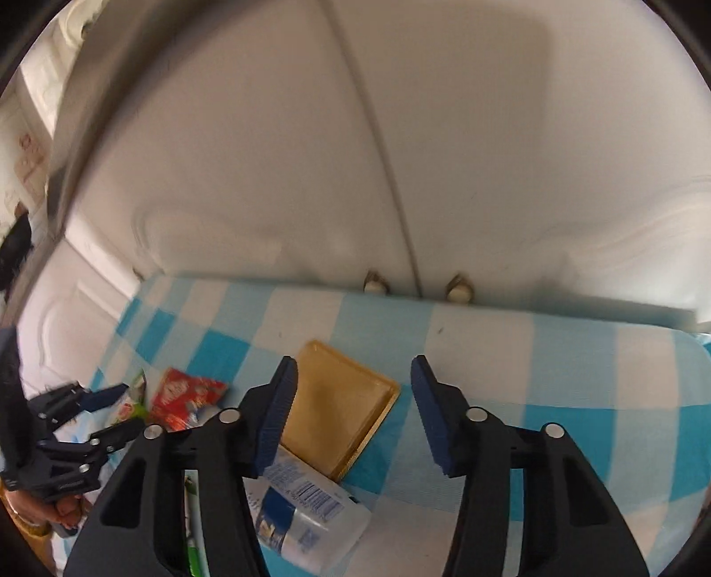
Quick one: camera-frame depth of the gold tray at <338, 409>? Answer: Somewhere near 12cm.
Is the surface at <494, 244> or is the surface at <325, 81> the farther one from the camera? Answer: The surface at <494, 244>, by depth.
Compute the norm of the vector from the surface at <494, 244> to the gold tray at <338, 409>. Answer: roughly 11cm
